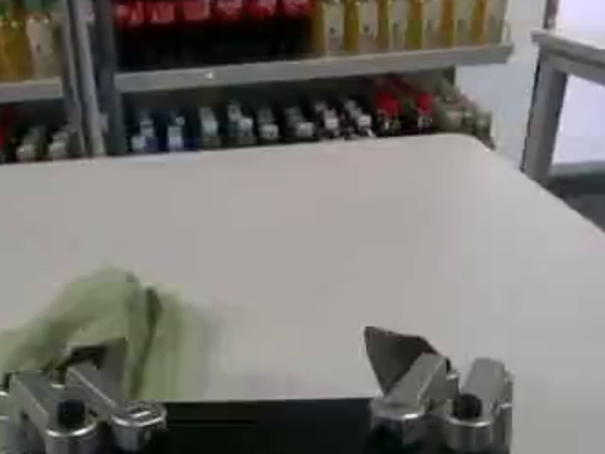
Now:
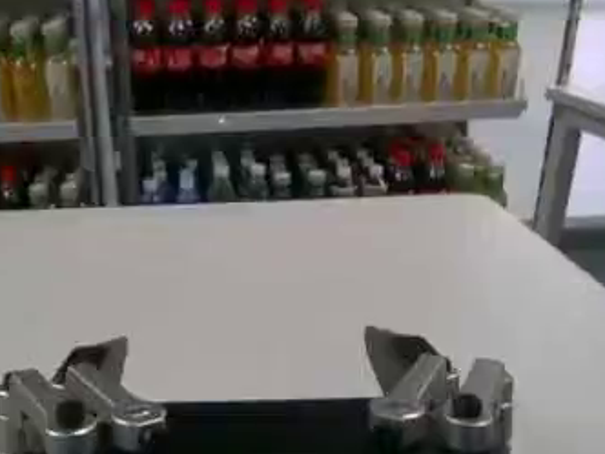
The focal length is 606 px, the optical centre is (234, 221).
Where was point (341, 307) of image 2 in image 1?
[329, 246]
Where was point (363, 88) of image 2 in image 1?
[349, 38]
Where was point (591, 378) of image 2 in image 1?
[568, 303]
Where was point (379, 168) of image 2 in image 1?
[368, 119]
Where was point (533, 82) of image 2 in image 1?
[519, 27]
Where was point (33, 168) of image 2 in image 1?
[20, 129]
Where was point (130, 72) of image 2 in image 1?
[113, 27]
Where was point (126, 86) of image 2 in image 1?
[110, 43]
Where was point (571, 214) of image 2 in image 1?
[558, 159]
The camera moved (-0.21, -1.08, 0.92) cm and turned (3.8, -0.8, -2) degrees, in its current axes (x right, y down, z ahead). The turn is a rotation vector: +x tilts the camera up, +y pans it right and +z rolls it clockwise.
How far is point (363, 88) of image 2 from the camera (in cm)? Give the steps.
In image 1: (349, 38)
Lens distortion: small
With the camera's turn undone = (349, 38) rotated by (-3.8, 0.8, 2) degrees = (361, 85)
Parallax in y = 85 - 88 = -3 px, too small to triangulate
Estimated depth ≈ 133.5 cm
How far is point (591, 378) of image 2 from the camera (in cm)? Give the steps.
In image 1: (568, 303)
Lens distortion: small
With the camera's turn undone = (568, 303) rotated by (-3.8, 0.8, 2) degrees = (579, 357)
Parallax in y = 357 - 378 = -21 px
Pixels from centre = 357 - 221 = 136 px
Depth = (focal length × move down - pixels from centre × move ahead) / parallax = (606 × (-1.08) - 136 × 0.92) / (-21) = (-654.48 - 125.12) / (-21) = -779.6 / (-21) = 37.1 cm
